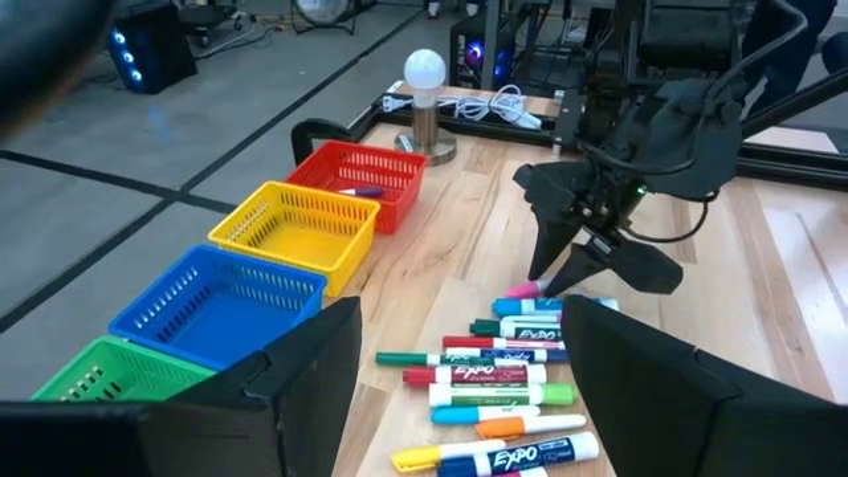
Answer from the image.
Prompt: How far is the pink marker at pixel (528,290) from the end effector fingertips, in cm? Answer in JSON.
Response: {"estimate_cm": 34.7}

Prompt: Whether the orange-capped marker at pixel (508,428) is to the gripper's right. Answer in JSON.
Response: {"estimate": true}

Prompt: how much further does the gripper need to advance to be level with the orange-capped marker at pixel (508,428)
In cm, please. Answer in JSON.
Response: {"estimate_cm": 16.9}

